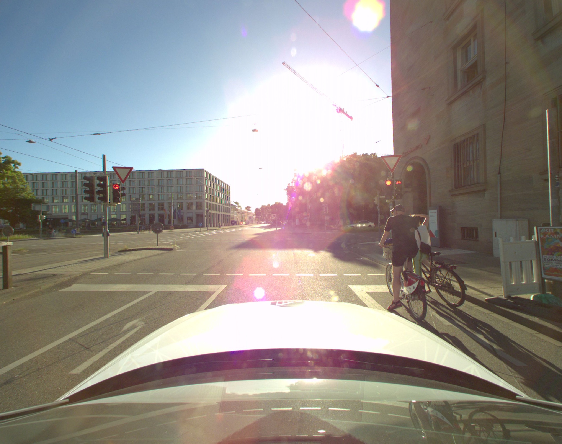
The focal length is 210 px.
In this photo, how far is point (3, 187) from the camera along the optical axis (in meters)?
36.2

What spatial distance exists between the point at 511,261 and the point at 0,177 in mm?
67166

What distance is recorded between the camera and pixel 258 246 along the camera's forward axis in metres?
13.6

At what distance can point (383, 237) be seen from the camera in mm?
4142

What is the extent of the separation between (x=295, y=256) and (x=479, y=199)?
756 cm

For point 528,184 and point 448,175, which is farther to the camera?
point 448,175

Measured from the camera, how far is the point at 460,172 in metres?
9.05

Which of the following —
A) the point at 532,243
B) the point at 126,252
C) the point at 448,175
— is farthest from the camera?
the point at 126,252

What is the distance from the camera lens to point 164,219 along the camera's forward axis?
7680 centimetres

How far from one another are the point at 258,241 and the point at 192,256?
23.9 feet

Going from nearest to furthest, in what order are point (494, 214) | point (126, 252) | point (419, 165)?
point (494, 214)
point (126, 252)
point (419, 165)

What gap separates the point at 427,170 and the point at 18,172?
69.0 meters

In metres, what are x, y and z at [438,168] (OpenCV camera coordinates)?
(7.50, -2.52, 10.27)

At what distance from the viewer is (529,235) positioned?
3.70m

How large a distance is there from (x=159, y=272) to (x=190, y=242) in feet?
32.5

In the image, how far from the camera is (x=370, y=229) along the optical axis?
80.9ft

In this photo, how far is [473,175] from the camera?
8.46 m

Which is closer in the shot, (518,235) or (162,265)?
(518,235)

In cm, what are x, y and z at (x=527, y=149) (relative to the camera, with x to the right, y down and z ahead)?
(746, -216, 646)

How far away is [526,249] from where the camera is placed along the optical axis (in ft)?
12.2

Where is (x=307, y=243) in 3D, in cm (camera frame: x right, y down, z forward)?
(163, 162, 1544)

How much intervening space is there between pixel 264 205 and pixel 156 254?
230 ft

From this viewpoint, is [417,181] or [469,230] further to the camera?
[417,181]
